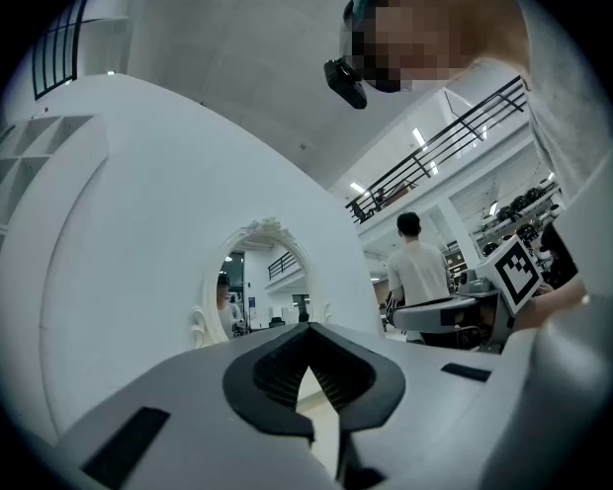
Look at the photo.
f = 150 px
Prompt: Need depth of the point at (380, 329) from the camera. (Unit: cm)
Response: 94.6 cm

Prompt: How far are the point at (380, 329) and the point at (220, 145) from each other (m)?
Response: 1.637 m

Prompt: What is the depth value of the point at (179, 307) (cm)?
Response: 40.1 cm

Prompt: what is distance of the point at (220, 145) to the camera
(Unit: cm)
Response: 74.3 cm

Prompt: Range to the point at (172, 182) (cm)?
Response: 52.1 cm

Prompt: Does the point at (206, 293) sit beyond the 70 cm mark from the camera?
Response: no

